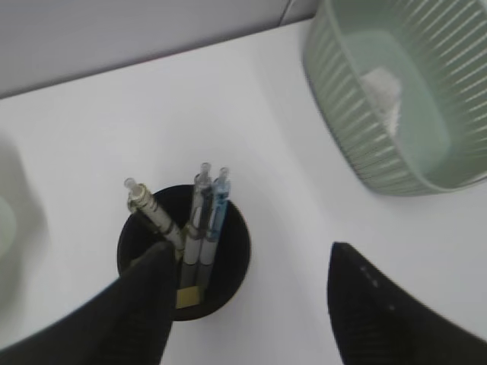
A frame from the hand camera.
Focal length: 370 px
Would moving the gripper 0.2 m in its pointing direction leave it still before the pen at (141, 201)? no
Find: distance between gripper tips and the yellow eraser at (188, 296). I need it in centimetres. ~15 cm
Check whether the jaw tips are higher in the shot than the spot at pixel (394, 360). yes
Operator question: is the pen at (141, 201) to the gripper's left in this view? yes
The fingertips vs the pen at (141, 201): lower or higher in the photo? lower
